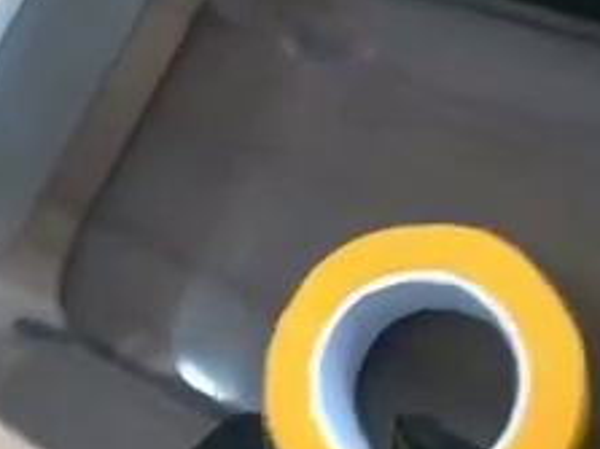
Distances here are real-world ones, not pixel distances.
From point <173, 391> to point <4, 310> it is 60 millimeters.
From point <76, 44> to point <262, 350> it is 94 millimeters.
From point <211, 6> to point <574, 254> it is 117 millimeters.
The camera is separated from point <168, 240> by 224 millimeters.
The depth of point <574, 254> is 187 millimeters.
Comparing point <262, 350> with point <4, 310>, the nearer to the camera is point <262, 350>.
